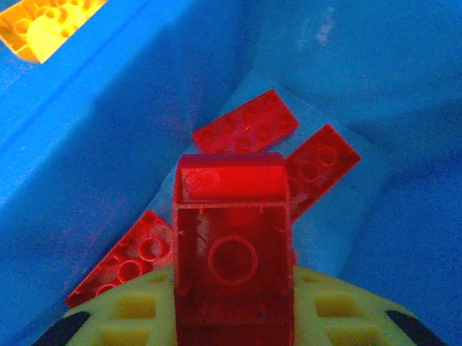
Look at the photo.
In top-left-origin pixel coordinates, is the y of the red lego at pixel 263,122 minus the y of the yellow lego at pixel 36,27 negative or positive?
positive
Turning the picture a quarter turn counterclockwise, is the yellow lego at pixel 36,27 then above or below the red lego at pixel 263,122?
below
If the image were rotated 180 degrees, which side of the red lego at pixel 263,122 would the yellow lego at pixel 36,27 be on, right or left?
right
